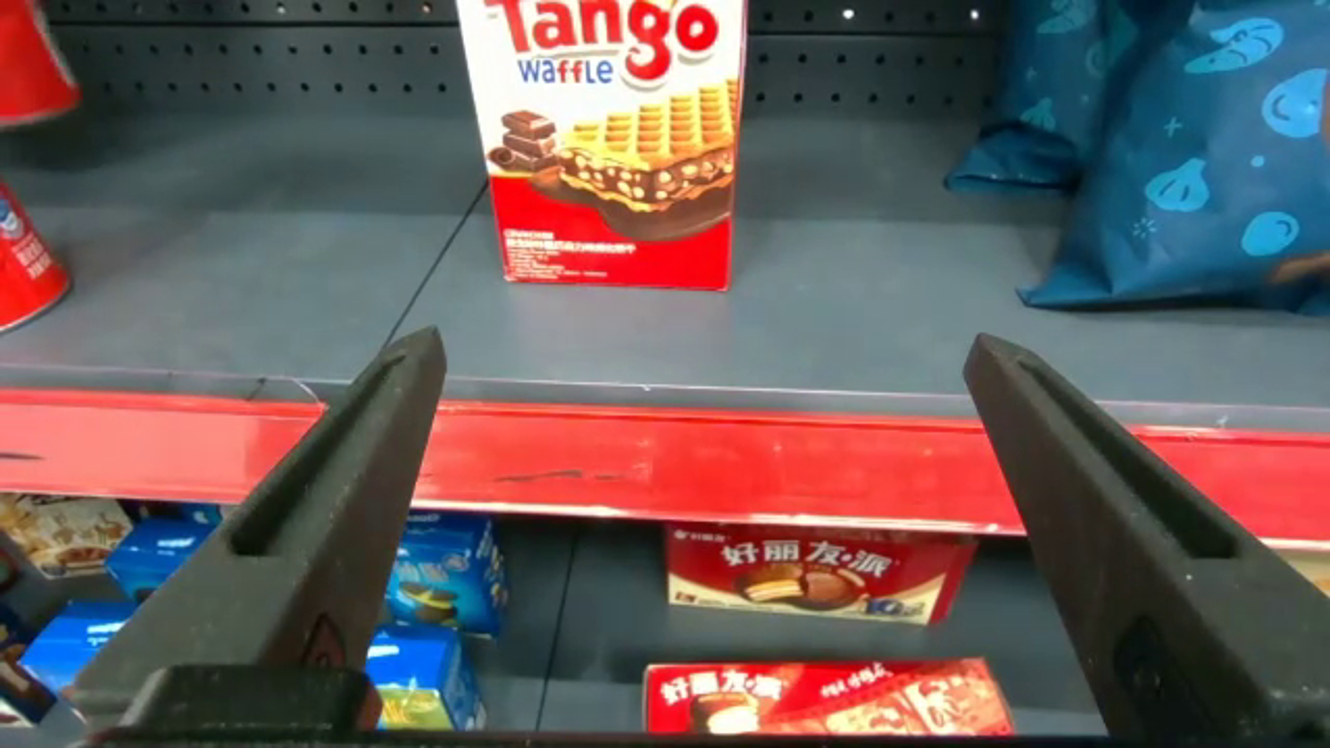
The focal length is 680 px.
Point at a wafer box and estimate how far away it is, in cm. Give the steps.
Pixel: (607, 75)
Endpoints: (483, 144), (736, 144)
Size in pixels = 736 - 483 = 253 px
True size ≈ 10.3 cm
Distance = focal length × true size / size in pixels = 680 × 10.3 / 253 = 27.7 cm
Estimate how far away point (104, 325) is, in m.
0.285
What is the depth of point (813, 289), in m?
0.303
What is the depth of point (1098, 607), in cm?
8.6
